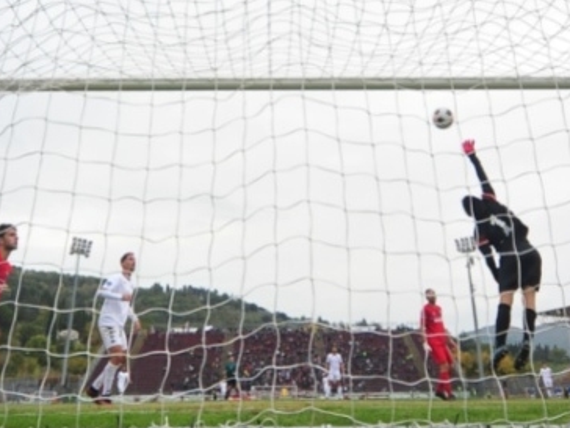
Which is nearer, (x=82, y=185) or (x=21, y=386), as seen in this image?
(x=82, y=185)

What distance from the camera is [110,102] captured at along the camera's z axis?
4.96 metres

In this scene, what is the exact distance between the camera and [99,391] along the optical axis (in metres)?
7.06

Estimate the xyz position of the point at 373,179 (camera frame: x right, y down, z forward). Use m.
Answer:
(0.68, -0.28, 4.70)

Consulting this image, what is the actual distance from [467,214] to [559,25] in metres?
1.81

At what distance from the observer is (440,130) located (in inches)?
220

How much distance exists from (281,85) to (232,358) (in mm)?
12784

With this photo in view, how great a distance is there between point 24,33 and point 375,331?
12.7 feet

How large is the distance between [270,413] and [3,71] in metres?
3.75

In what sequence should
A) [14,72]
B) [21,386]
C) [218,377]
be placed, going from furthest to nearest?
1. [218,377]
2. [21,386]
3. [14,72]

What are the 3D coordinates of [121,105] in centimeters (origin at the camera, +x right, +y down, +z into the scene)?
(-140, -93, 500)

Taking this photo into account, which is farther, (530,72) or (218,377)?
(218,377)

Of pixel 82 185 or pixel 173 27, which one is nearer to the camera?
pixel 82 185

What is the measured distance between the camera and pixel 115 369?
6.60m

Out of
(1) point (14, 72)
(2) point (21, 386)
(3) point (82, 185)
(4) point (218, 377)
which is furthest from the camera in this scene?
(4) point (218, 377)

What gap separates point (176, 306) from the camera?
4343mm

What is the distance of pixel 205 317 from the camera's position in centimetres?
425

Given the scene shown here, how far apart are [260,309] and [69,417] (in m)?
1.68

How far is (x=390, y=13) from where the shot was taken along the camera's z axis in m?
5.39

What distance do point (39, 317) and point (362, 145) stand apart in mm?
2875

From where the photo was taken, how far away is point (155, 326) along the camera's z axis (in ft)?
16.9

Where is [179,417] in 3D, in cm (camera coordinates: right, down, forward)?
(-78, 147, 450)

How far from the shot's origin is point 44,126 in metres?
4.63
